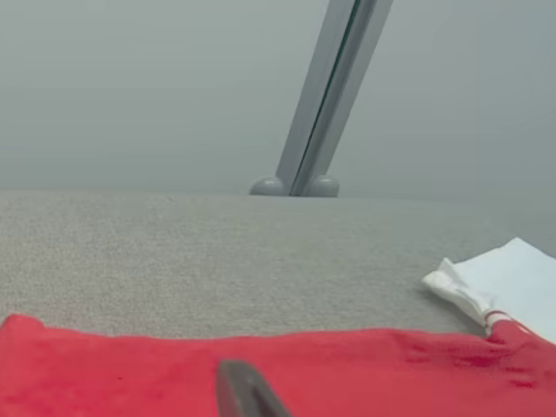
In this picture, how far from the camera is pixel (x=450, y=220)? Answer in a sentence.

The camera sees pixel (x=450, y=220) at a depth of 0.502 metres.

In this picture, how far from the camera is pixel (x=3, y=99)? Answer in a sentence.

The camera sees pixel (x=3, y=99) at a depth of 0.622 metres.

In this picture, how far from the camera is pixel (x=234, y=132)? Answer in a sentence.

The camera sees pixel (x=234, y=132) at a depth of 0.749 metres.

